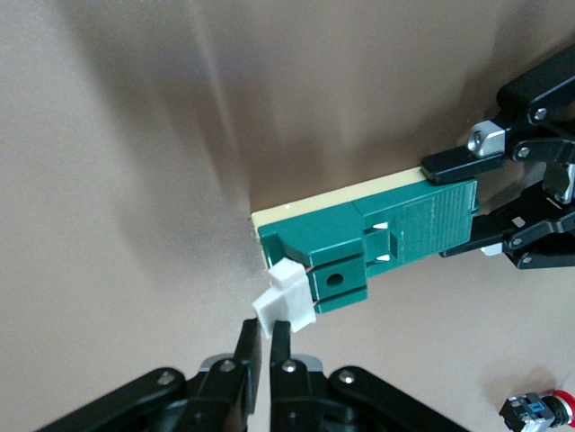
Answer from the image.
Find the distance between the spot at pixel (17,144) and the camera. 5.9 inches
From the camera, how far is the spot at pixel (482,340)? 12.6 inches
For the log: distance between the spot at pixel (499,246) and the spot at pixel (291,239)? 5.3 inches
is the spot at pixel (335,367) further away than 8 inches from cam Yes
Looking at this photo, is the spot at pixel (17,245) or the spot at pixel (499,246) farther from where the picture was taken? The spot at pixel (499,246)
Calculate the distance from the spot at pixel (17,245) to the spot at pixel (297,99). 6.2 inches
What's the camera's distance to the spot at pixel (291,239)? 6.7 inches
